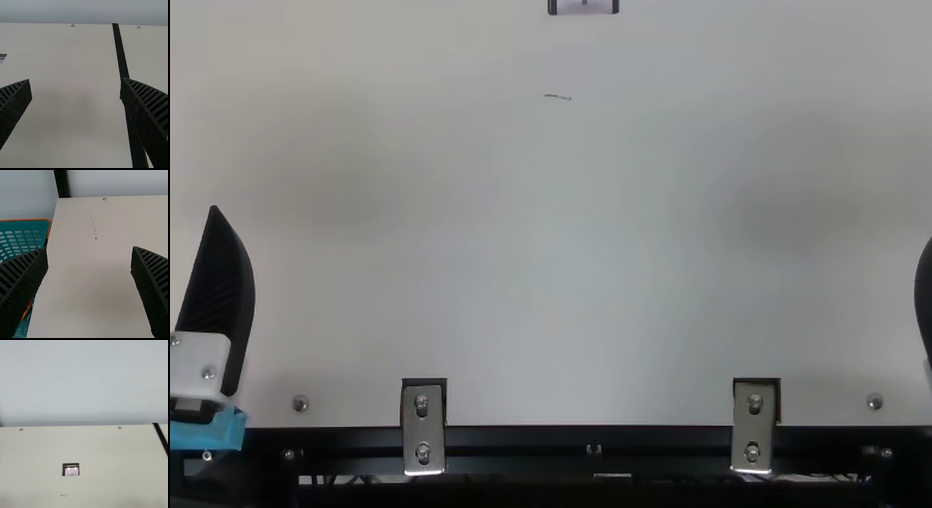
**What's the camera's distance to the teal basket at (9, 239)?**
Approx. 60.9 cm.

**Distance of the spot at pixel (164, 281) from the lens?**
Approx. 8.7 cm.

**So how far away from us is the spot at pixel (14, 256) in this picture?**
Approx. 65.7 cm.

